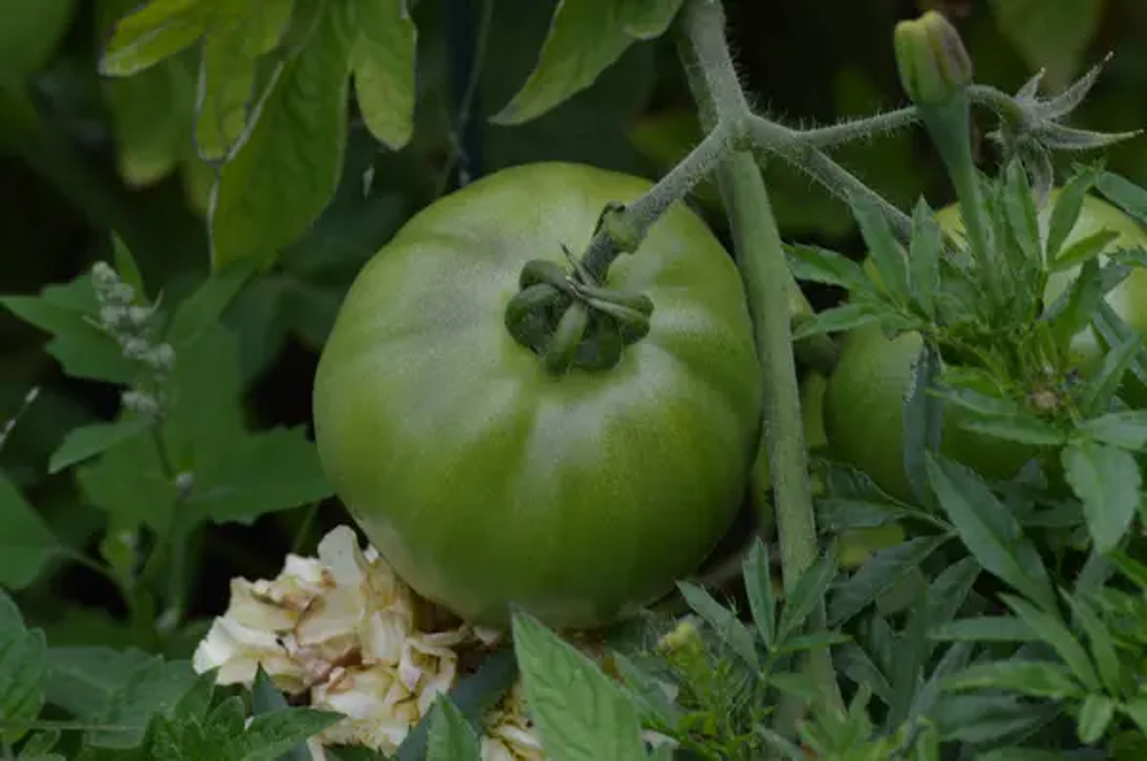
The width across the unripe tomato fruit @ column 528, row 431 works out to 86 mm.
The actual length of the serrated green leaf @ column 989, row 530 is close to 31 mm.
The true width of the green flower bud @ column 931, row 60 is 11 mm.
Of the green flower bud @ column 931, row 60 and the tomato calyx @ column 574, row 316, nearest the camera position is the green flower bud.
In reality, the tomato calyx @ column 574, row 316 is 26 mm wide.
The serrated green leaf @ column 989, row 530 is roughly 9 mm across.
